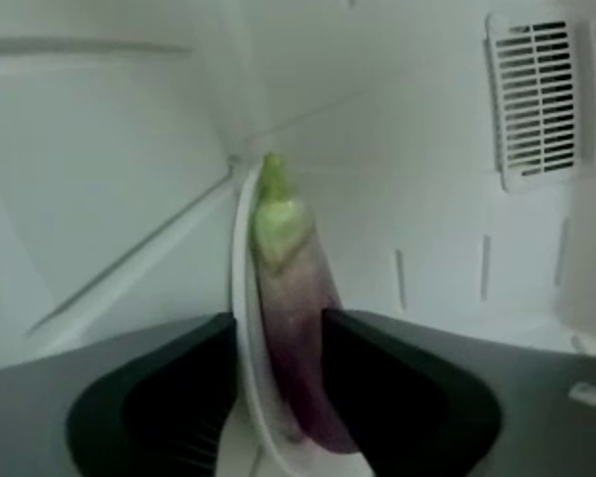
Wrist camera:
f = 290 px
**Question:** How far off is the white fridge at <39, 73> from whoever took this picture?
**Answer:** Approx. 2.0 inches

**Question:** Say whether the point at <98, 85> is located less than 1 inch from the camera that shot this.
**Answer:** No

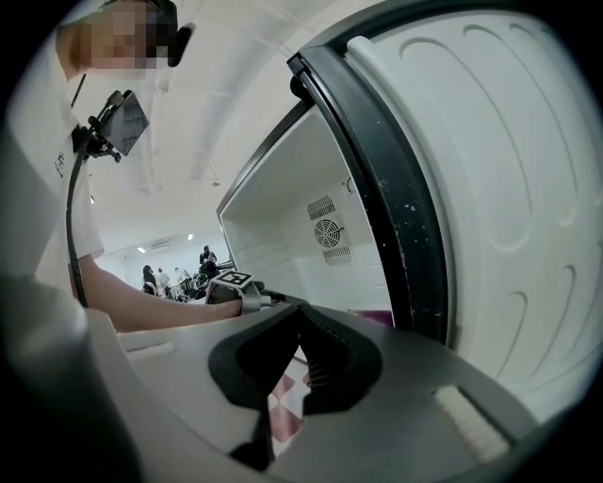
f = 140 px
**Question:** How far off is the point at <286, 221> from whoever took this picture?
**Answer:** Approx. 20.4 inches

**Question:** Say whether the point at <278, 260> is located less than 9.8 inches from the camera that shot this.
**Answer:** No

